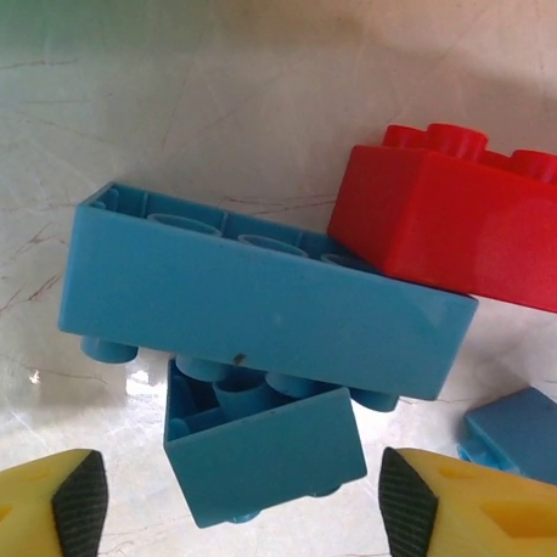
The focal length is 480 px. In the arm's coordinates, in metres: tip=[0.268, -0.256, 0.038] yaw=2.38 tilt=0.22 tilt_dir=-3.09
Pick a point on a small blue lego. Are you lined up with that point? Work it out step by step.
Small blue lego: pixel (264, 450)
Going straight down, the gripper lands at: (242, 474)
Offset right in the image ≈ 0.002 m
Offset up in the image ≈ 0.011 m
Image right, in the arm's axes = (cos(yaw), sin(yaw)) = (cos(2.38), sin(2.38)) = (-0.724, 0.690)
Image up, in the arm's axes = (-sin(yaw), cos(yaw)) = (-0.690, -0.724)
Move = offset right * image right + offset up * image up = 0.002 * (-0.724, 0.690) + 0.011 * (-0.690, -0.724) = (-0.009, -0.007) m
New position = tip + move = (0.268, -0.256) + (-0.009, -0.007) = (0.259, -0.263) m
Distance to move = sqrt((-0.009)^2 + (-0.007)^2) = 0.011 m
Lined up (within 0.02 m)? 0.011 < 0.02, so yes
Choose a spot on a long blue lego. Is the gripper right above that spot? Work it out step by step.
Long blue lego: pixel (264, 298)
Going straight down, the gripper lands at: (242, 474)
Offset right in the image ≈ 0.002 m
Offset up in the image ≈ 0.039 m
Image right, in the arm's axes = (cos(yaw), sin(yaw)) = (cos(2.38), sin(2.38)) = (-0.724, 0.690)
Image up, in the arm's axes = (-sin(yaw), cos(yaw)) = (-0.690, -0.724)
Move = offset right * image right + offset up * image up = 0.002 * (-0.724, 0.690) + 0.039 * (-0.690, -0.724) = (-0.028, -0.027) m
New position = tip + move = (0.268, -0.256) + (-0.028, -0.027) = (0.240, -0.283) m
Distance to move = sqrt((-0.028)^2 + (-0.027)^2) = 0.039 m
Lined up (within 0.02 m)? 0.039 >= 0.02, so no
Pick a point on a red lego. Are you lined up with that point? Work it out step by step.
Red lego: pixel (501, 231)
Going straight down, the gripper lands at: (242, 474)
Offset right in the image ≈ 0.039 m
Offset up in the image ≈ 0.048 m
Image right, in the arm's axes = (cos(yaw), sin(yaw)) = (cos(2.38), sin(2.38)) = (-0.724, 0.690)
Image up, in the arm's axes = (-sin(yaw), cos(yaw)) = (-0.690, -0.724)
Move = offset right * image right + offset up * image up = 0.039 * (-0.724, 0.690) + 0.048 * (-0.690, -0.724) = (-0.061, -0.008) m
New position = tip + move = (0.268, -0.256) + (-0.061, -0.008) = (0.207, -0.264) m
Distance to move = sqrt((-0.061)^2 + (-0.008)^2) = 0.062 m
Lined up (within 0.02 m)? 0.062 >= 0.02, so no
